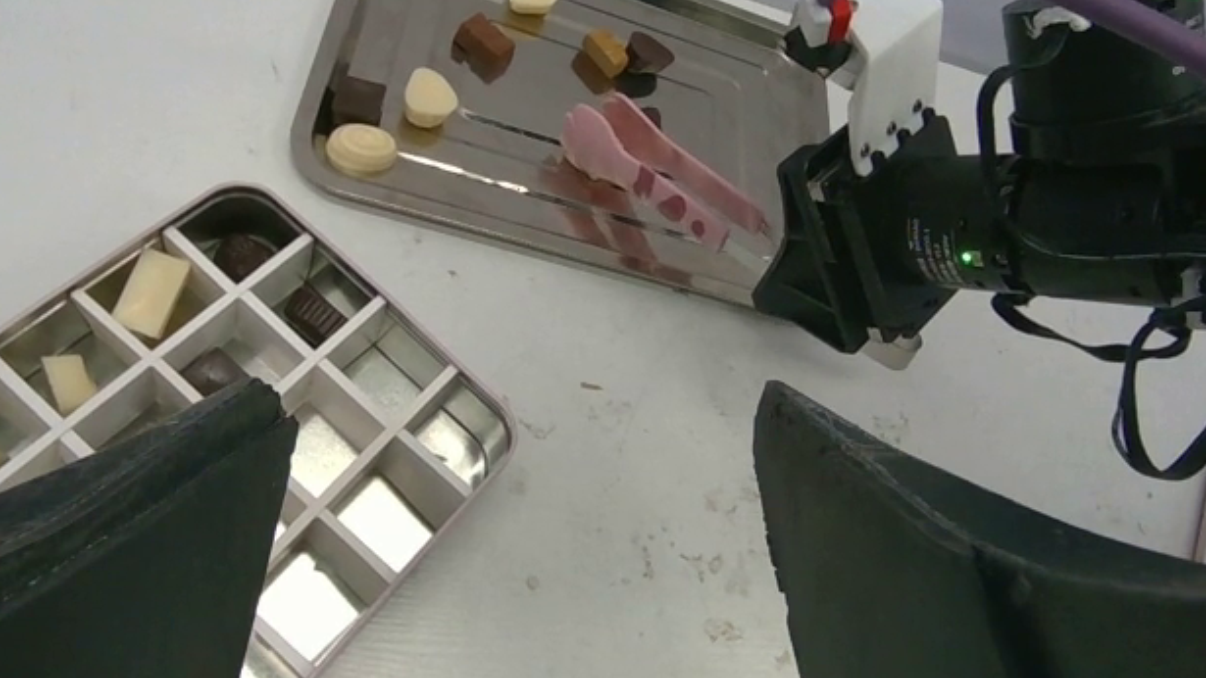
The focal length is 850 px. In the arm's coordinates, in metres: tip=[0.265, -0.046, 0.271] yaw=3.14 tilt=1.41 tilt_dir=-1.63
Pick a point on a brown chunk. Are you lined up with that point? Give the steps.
Brown chunk: pixel (487, 48)
Spot straight below the gripper: (338, 618)
Gap right in the picture ~ 0.048 m
Gap up in the picture ~ 0.343 m
Picture right, in the arm's axes = (cos(yaw), sin(yaw)) = (cos(3.14), sin(3.14)) = (-1.000, 0.002)
Picture up, in the arm's axes = (-sin(yaw), cos(yaw)) = (-0.002, -1.000)
Move = gap right * picture right + gap up * picture up = 0.048 * (-1.000, 0.002) + 0.343 * (-0.002, -1.000) = (-0.049, -0.343) m
Target = tip + move = (0.265, -0.046) + (-0.049, -0.343) = (0.216, -0.389) m
Length of the move = sqrt((-0.049)**2 + (-0.343)**2) = 0.346 m
Lined up (within 0.02 m)? 0.346 >= 0.02, so no
